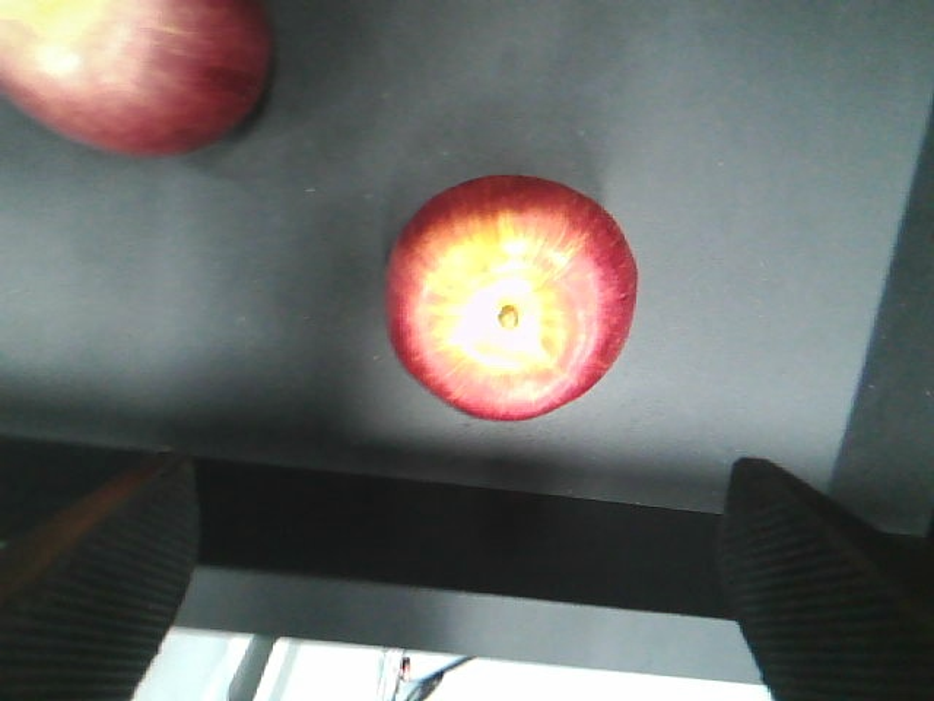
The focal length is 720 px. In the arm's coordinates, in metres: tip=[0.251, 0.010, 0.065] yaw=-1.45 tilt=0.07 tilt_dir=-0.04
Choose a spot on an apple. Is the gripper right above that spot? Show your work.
Apple: pixel (511, 278)
Spot straight below the gripper: (465, 336)
Gap right in the image: about 0.012 m
Gap up in the image: about 0.018 m
Image right, in the arm's axes = (cos(yaw), sin(yaw)) = (cos(-1.45), sin(-1.45)) = (0.121, -0.993)
Image up, in the arm's axes = (-sin(yaw), cos(yaw)) = (0.993, 0.121)
Move = gap right * image right + gap up * image up = 0.012 * (0.121, -0.993) + 0.018 * (0.993, 0.121) = (0.019, -0.010) m
Goal = tip + move = (0.251, 0.010) + (0.019, -0.010) = (0.270, 0.000) m
Length of the move = sqrt(0.019^2 + (-0.010)^2) = 0.021 m
Lined up (within 0.02 m)? 0.021 >= 0.02, so no
